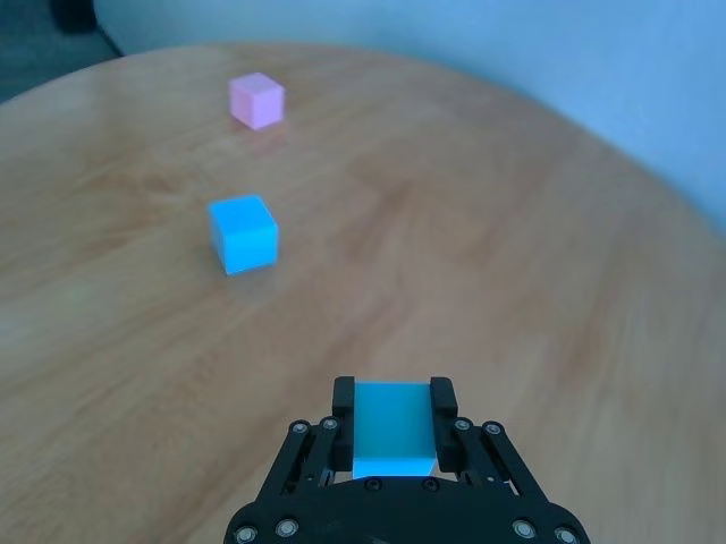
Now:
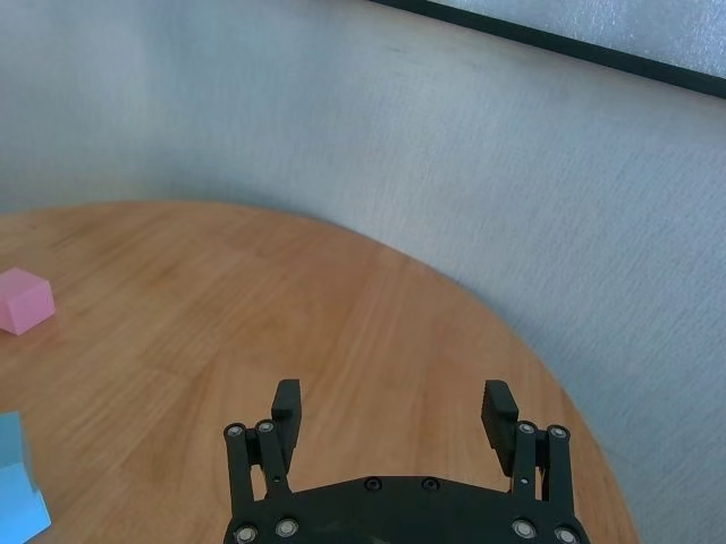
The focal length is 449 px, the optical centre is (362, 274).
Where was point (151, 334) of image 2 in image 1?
[356, 153]
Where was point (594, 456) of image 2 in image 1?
out of view
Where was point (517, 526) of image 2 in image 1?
on the gripper
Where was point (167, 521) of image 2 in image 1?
[358, 289]
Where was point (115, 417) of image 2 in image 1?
[323, 205]
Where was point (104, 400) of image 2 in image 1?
[316, 191]
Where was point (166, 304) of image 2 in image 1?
[370, 133]
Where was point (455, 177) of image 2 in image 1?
[713, 46]
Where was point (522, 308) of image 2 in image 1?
out of view
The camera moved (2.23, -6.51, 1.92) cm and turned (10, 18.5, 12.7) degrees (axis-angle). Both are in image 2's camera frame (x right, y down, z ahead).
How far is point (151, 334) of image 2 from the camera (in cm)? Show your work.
Same point in image 1: (356, 153)
Lens distortion: small
With the camera's turn undone = (356, 153) rotated by (-10, -18.5, -12.7) degrees = (189, 250)
Disparity in y = 250 − 334 = -84 px
Pixels from centre = 250 − 274 = -24 px
Depth = (focal length × move down − pixels from centre × move ahead) / disparity = (449 × (-6.51) − (-24) × 1.92) / (-84) = (-2922.99 − (-46.08)) / (-84) = -2876.91 / (-84) = 34.2 cm
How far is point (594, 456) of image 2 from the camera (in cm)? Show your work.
Same point in image 1: out of view, so can't triangulate
Depth by eye ≈ 32.6 cm
